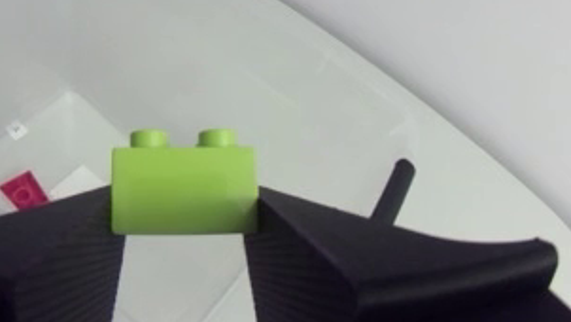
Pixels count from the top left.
Input: How far does the spot at pixel x=337, y=116 sit from the lime green brick at x=184, y=182 (centimetres)? Return JSON.
Output: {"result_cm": 17.7}
Input: Please compute the straight-line distance between the spot at pixel x=307, y=12 and the spot at pixel x=242, y=65. [centimetres] Return JSON.
Output: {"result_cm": 33.2}
Input: If you measured straight from the spot at pixel x=157, y=4 to the spot at pixel x=454, y=313 with a ruler, what would you get (centimetres)? Return JSON.
Output: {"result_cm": 26.9}
